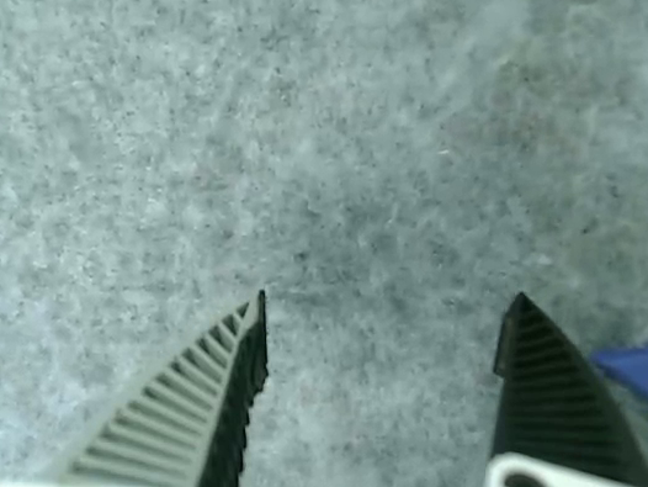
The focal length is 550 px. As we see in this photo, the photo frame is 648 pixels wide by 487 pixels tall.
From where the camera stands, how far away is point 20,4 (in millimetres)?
132

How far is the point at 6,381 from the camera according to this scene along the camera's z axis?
145 mm

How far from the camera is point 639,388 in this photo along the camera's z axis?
0.138m

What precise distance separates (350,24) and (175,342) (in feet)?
0.296

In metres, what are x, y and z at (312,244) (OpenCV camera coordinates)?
(-0.003, 0.000, 0.140)

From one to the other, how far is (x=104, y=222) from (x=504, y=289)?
0.102 metres

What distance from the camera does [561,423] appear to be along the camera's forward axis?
9.0 centimetres

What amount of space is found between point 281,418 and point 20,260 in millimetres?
77

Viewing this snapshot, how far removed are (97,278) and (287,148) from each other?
58 millimetres

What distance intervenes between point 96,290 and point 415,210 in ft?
0.273

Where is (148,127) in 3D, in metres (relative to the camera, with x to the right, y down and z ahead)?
(-0.043, -0.028, 0.136)

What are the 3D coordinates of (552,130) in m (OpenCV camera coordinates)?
(0.056, -0.028, 0.136)

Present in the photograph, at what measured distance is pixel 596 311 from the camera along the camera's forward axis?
142mm

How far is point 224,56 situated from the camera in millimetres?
133

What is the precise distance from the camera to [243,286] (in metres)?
0.141

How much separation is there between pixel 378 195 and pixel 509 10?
0.054 m

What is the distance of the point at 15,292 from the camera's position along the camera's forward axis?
143 millimetres

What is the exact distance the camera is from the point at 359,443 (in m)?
0.146
